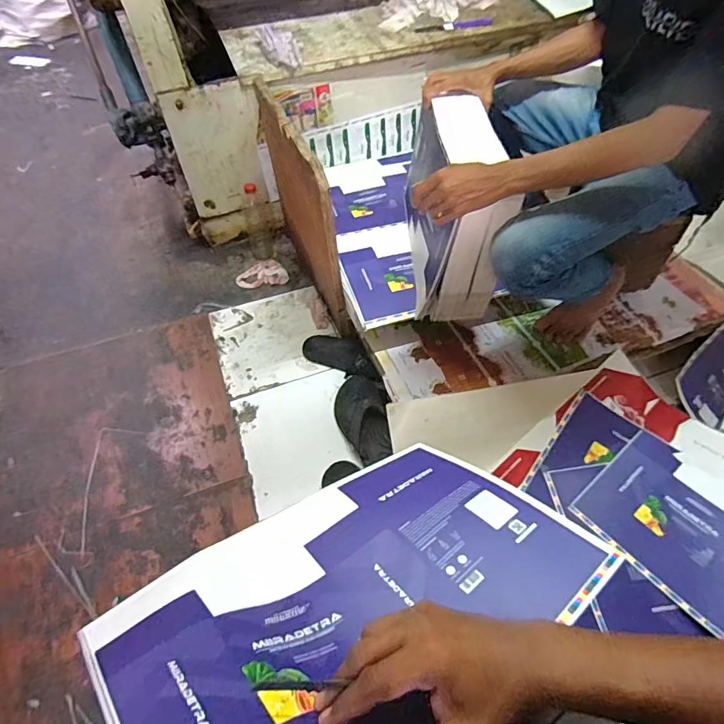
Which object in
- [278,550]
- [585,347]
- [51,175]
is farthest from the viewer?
[51,175]

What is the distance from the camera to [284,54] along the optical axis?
1115 millimetres

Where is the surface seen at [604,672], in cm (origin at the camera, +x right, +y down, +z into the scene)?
(16.6, 21.3, 31.3)

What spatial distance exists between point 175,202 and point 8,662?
133.2cm

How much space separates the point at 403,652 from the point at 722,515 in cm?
78.1

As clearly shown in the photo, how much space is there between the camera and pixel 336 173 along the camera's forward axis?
1.329 metres

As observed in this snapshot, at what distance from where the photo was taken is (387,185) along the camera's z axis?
1266 millimetres

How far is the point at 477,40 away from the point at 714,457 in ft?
3.865

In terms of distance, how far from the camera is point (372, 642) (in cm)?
33.1

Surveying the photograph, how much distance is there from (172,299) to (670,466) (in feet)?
4.050

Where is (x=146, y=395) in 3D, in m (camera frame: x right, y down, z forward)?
(-0.503, 0.077, 1.064)

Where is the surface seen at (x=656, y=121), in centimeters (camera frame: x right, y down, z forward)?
(42.5, -34.6, 65.9)

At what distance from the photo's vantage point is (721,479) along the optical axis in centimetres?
84.9

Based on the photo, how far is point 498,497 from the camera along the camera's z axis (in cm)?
52.9

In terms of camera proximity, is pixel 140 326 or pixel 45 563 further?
pixel 140 326

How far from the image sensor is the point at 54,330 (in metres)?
1.210

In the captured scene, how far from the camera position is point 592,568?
44.6cm

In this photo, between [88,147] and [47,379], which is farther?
[88,147]

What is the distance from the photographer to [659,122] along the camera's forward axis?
660 millimetres

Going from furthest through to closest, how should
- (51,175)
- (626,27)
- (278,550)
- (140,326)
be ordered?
(51,175), (140,326), (626,27), (278,550)

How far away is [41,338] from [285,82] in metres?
0.902

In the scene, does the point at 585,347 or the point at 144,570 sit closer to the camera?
the point at 144,570

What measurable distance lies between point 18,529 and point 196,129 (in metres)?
0.968
